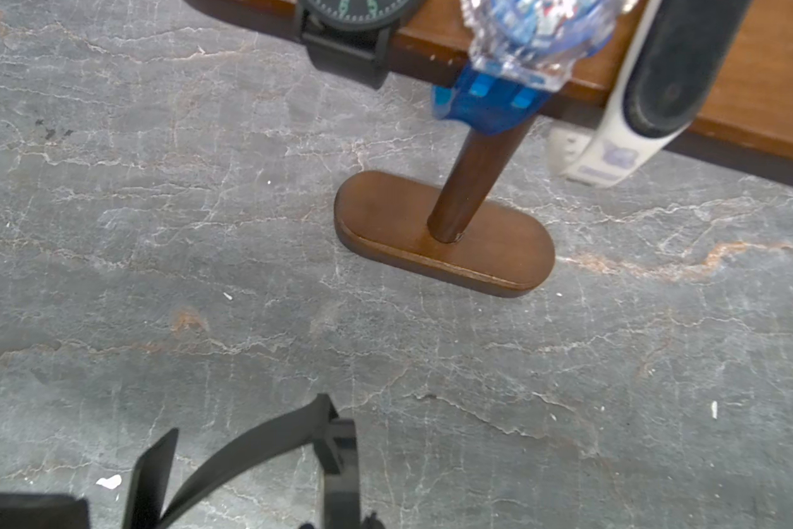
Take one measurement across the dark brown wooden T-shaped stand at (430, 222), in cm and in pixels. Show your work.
Actual size ≈ 10.1 cm
Endpoints: (338, 237), (513, 209)
Apparent size = sqrt((513 - 338)^2 + (237 - 209)^2) = 177 px
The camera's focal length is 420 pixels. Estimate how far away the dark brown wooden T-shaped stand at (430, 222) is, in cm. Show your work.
Depth = focal length * actual size / apparent size = 420 * 10.1 / 177 = 24.0 cm
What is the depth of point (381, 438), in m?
0.22
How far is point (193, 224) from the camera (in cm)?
25.2
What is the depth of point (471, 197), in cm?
19.5
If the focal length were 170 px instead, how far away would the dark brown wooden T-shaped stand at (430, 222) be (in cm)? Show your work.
Depth = focal length * actual size / apparent size = 170 * 10.1 / 177 = 9.7 cm
